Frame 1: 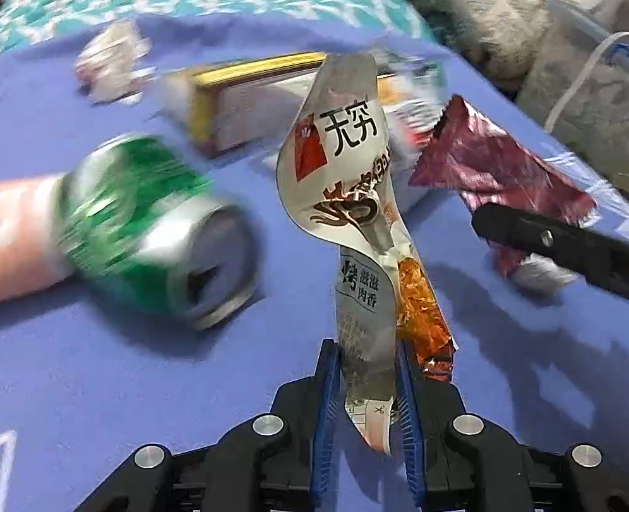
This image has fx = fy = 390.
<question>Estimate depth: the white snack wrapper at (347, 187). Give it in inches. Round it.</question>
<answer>about 4 inches</answer>
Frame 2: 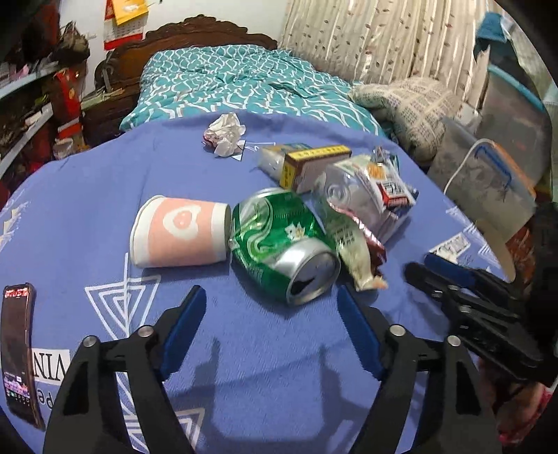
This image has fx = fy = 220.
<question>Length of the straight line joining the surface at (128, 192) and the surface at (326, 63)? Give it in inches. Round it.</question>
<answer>about 76 inches</answer>
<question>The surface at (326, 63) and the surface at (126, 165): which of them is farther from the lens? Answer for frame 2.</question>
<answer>the surface at (326, 63)</answer>
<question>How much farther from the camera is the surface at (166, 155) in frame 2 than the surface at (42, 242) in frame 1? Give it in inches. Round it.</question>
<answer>7 inches</answer>
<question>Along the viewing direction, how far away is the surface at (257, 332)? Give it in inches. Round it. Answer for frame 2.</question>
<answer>about 6 inches</answer>
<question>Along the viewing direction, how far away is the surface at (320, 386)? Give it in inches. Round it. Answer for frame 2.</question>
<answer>about 5 inches</answer>
